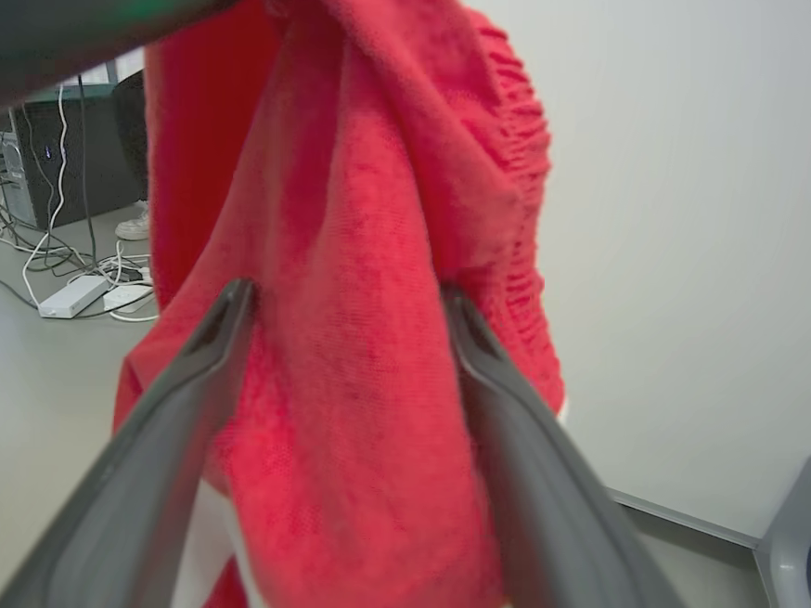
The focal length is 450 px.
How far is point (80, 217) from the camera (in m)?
1.719
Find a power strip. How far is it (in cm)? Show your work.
Position in the image: (81, 291)
Endpoints: (46, 317), (105, 277)
Size in pixels = √((105 − 46)² + (317 − 277)²) = 71 px
Real size ≈ 18.4 cm
Distance = focal length × real size / size in pixels = 450 × 18.4 / 71 = 116.6 cm
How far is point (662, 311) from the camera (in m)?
0.518
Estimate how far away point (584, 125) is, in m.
0.493
